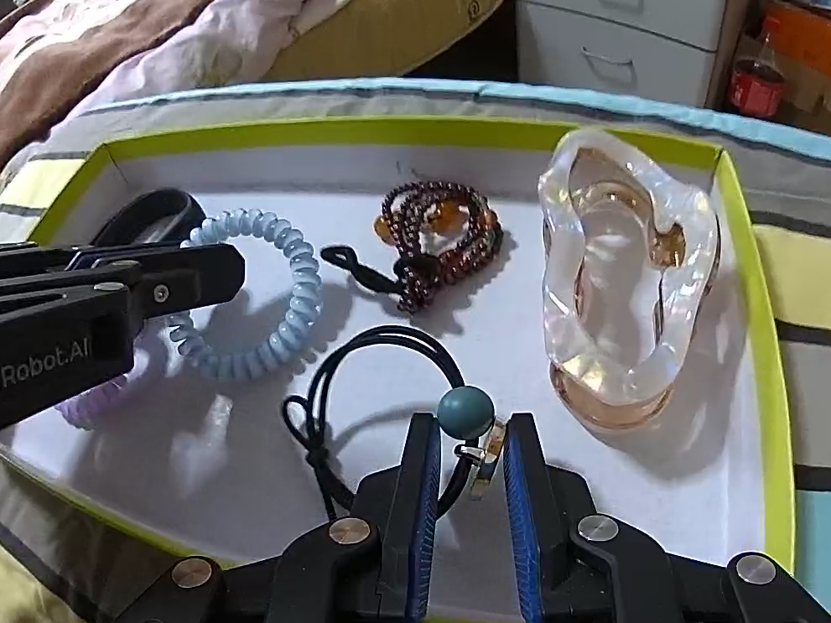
Would the tray at [198, 466] be left of centre in a horizontally flipped copy of this image?
1: yes
2: no
2
Pulling the tray at [198, 466] toward the side edge of the photo it's farthest from: right or left?
1: right
2: left
1
